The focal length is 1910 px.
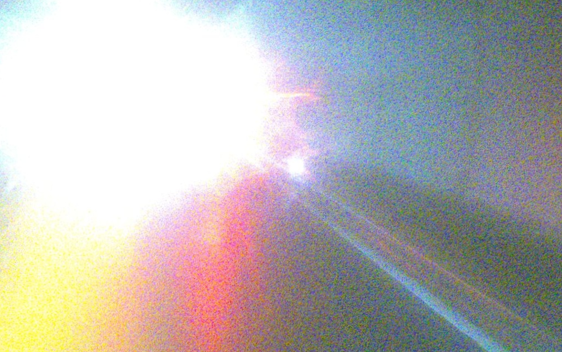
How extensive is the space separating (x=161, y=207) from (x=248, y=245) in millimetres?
1326

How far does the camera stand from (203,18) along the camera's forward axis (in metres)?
26.7

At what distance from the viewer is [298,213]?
2690 centimetres

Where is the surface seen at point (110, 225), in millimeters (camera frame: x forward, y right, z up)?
(26689, -2386, -689)

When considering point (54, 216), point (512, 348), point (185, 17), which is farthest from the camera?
point (185, 17)

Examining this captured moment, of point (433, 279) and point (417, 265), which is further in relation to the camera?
point (417, 265)

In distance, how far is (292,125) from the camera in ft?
87.6

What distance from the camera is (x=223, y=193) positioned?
2673 cm

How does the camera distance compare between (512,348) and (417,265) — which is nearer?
(512,348)

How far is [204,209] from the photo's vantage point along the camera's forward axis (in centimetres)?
2669

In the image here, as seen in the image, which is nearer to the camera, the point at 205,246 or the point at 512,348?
the point at 512,348

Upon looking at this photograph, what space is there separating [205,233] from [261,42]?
2.78 meters

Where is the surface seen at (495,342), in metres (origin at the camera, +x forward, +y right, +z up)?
(11.32, 1.25, -0.96)

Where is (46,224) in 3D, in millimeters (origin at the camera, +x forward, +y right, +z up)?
(20605, -2535, -526)

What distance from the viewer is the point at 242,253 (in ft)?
87.9

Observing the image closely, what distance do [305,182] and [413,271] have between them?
37.0 ft

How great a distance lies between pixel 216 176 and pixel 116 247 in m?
1.70

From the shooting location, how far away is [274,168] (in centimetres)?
2679

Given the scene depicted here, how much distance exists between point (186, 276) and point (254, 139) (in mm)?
2123

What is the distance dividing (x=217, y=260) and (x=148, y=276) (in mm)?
1003

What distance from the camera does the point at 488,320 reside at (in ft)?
40.7

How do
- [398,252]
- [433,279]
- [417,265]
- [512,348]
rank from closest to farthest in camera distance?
1. [512,348]
2. [433,279]
3. [417,265]
4. [398,252]

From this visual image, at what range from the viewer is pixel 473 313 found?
41.1 feet
